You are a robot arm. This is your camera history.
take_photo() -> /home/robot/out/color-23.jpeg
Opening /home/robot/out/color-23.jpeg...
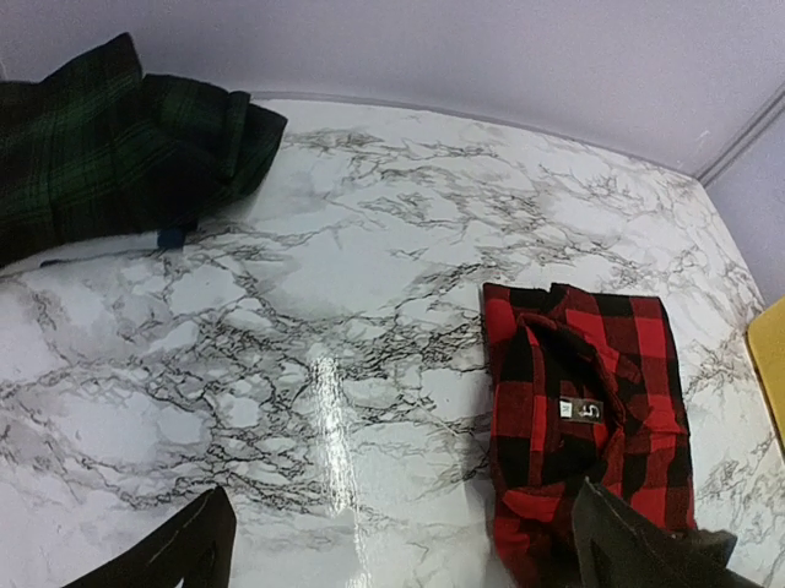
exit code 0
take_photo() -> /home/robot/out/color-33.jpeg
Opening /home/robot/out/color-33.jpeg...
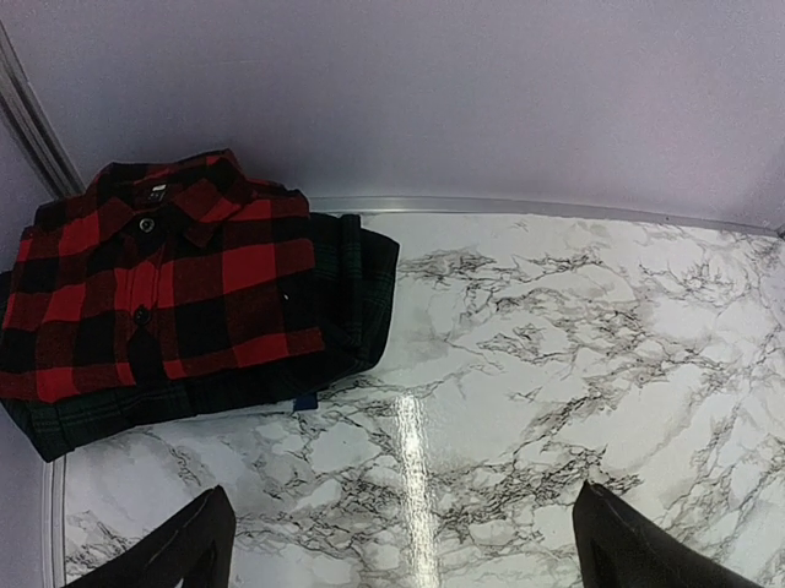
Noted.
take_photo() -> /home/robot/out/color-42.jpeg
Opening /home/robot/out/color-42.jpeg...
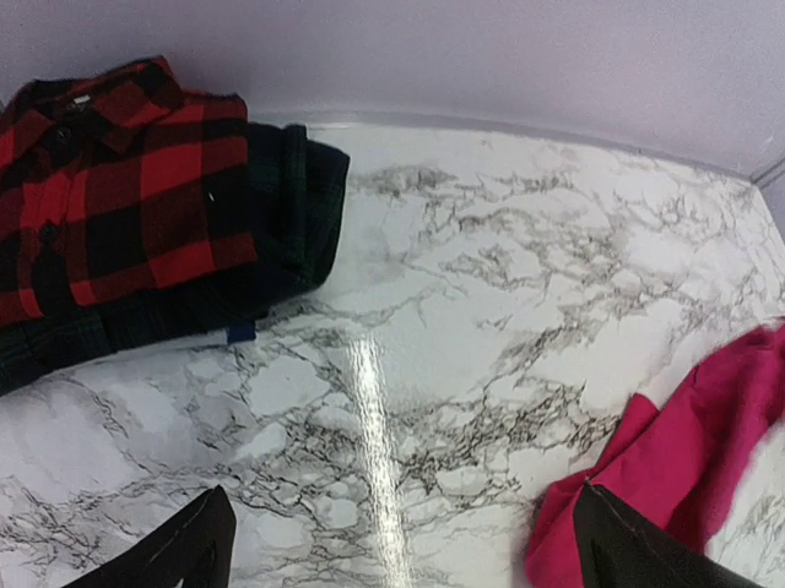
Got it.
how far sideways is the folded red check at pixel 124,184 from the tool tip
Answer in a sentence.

The arm's lateral step to align the jaws with the folded red check at pixel 124,184 is 16.1 cm left.

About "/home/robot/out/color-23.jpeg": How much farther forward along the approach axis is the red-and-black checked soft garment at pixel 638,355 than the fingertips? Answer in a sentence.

The remaining forward travel before the fingers are even with the red-and-black checked soft garment at pixel 638,355 is 22.5 cm.

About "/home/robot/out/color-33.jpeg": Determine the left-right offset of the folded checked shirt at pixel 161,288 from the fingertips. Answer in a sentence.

The TCP must translate sideways to align with the folded checked shirt at pixel 161,288, by 16.8 cm left.

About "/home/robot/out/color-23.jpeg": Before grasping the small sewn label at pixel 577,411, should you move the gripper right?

Yes

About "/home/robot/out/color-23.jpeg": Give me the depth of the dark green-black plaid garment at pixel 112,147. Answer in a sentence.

The range from the camera to the dark green-black plaid garment at pixel 112,147 is 23.1 cm.

